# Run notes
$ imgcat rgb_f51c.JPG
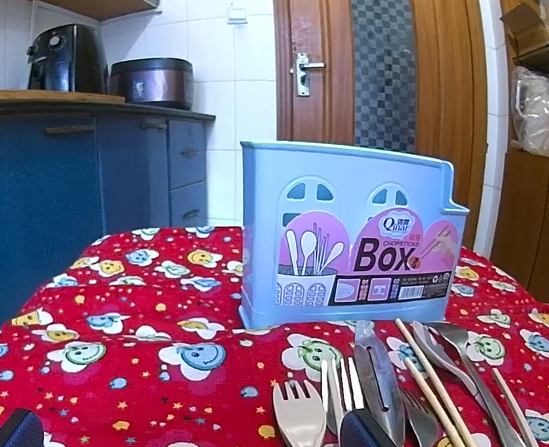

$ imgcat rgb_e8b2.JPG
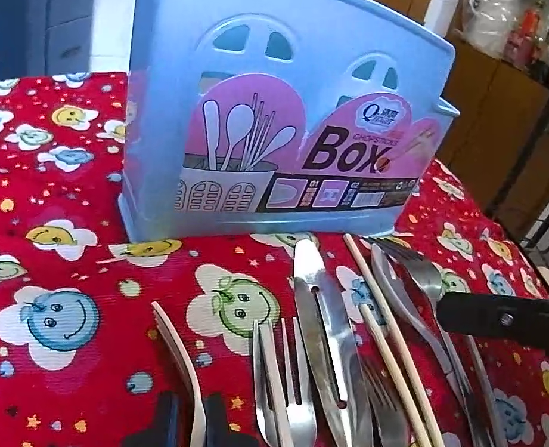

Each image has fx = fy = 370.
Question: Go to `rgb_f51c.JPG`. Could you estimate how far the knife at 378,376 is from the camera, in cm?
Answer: The knife at 378,376 has a depth from the camera of 20.2 cm.

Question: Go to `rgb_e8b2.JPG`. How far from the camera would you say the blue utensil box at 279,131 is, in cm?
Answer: The camera sees the blue utensil box at 279,131 at a depth of 15.7 cm.

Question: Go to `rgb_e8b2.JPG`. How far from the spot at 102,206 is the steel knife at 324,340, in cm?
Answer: The distance of the steel knife at 324,340 from the spot at 102,206 is about 14.2 cm.

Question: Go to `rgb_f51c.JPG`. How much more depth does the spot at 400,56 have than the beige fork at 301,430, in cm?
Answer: The distance from the camera to the spot at 400,56 minus the distance to the beige fork at 301,430 comes out to 117.4 cm.

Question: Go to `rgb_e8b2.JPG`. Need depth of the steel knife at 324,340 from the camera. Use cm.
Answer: The photo places the steel knife at 324,340 at a depth of 15.0 cm.

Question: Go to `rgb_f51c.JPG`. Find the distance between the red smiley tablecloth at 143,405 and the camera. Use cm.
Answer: The depth of the red smiley tablecloth at 143,405 is 16.8 cm.

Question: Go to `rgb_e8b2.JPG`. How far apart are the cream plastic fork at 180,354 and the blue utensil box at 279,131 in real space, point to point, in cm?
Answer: The blue utensil box at 279,131 lies at a distance from the cream plastic fork at 180,354 of about 10.0 cm.

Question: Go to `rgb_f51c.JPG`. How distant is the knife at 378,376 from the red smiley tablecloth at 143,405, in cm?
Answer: The knife at 378,376 lies at a distance from the red smiley tablecloth at 143,405 of about 13.8 cm.

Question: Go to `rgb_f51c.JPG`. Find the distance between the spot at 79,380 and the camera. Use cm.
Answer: From the lens, the spot at 79,380 is about 17.4 cm away.

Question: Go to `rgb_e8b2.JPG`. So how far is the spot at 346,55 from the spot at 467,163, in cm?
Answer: The 3D distance between the spot at 346,55 and the spot at 467,163 comes to 99.8 cm.

